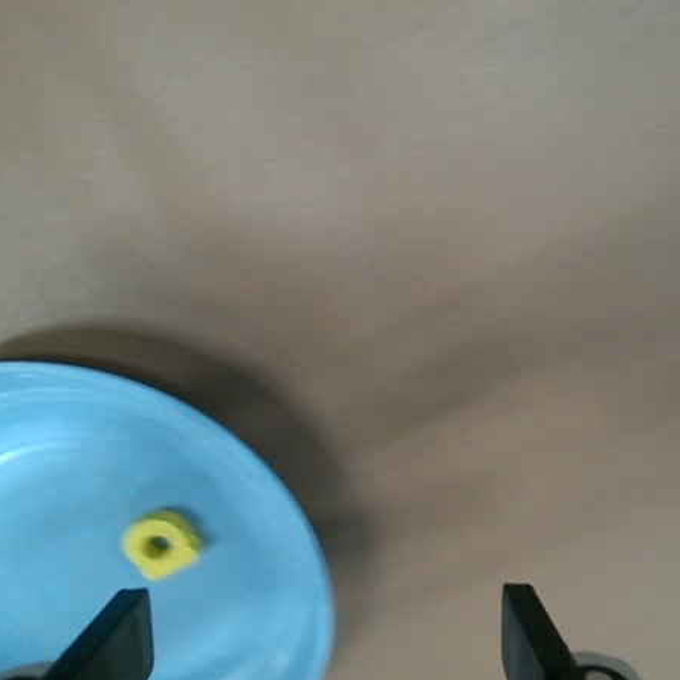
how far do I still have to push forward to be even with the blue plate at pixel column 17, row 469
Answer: About 6.0 cm
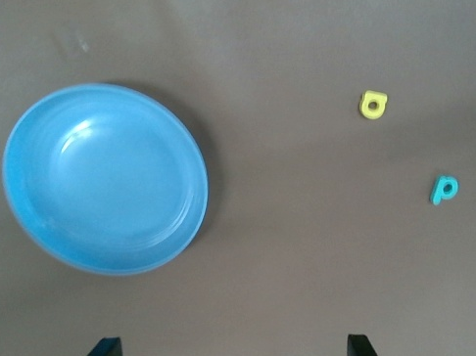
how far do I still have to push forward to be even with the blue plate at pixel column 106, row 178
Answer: About 23.5 cm
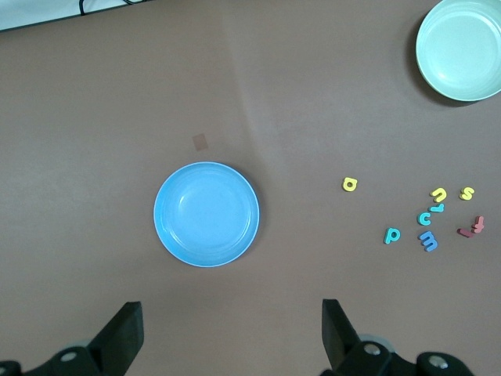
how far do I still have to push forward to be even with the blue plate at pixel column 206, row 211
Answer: About 42.1 cm
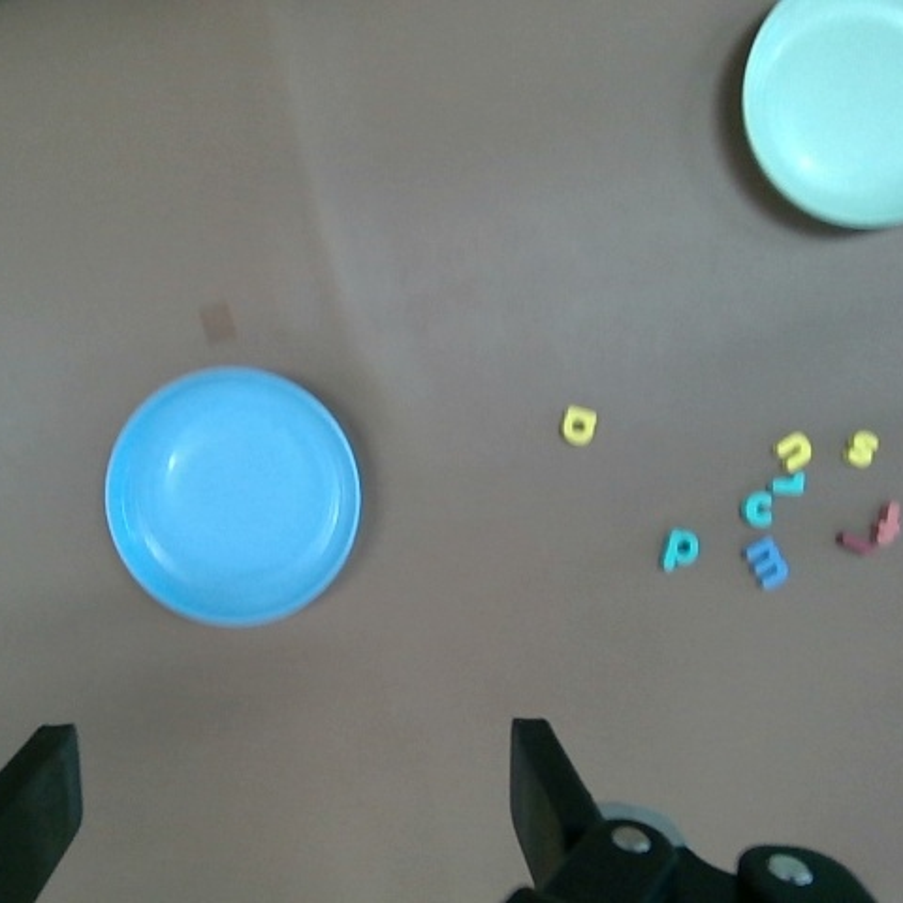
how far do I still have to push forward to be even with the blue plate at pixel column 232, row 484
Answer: About 42.1 cm
